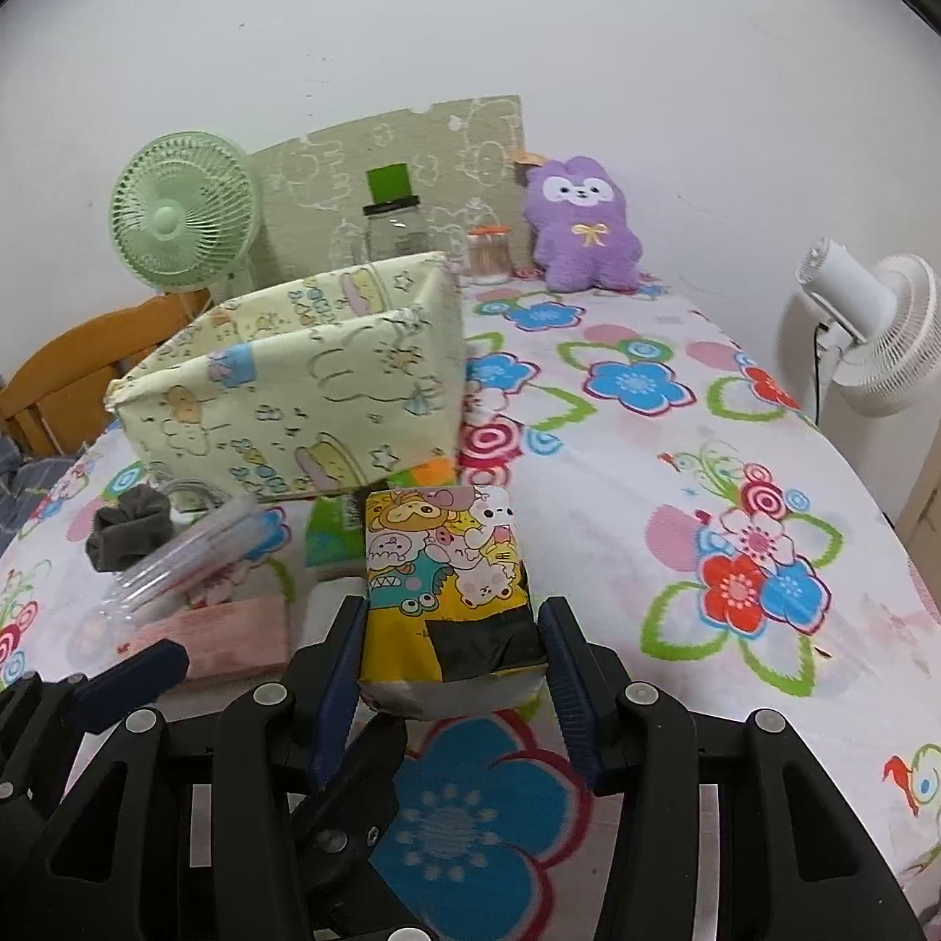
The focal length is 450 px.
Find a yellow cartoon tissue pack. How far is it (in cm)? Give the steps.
Position in the image: (452, 635)
Opposite edges: (369, 606), (528, 598)
Apparent size = √((528 - 369)² + (606 - 598)²) = 159 px
Actual size ≈ 4.2 cm
Depth = focal length × actual size / apparent size = 450 × 4.2 / 159 = 11.9 cm
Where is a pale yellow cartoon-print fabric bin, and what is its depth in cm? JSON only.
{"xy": [323, 384], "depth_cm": 19.3}
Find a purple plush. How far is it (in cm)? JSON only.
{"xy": [576, 211], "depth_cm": 44.3}
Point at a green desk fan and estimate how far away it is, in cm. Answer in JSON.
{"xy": [187, 200], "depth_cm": 35.1}
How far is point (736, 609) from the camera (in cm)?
14.9
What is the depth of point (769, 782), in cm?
4.7
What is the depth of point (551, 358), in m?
0.339
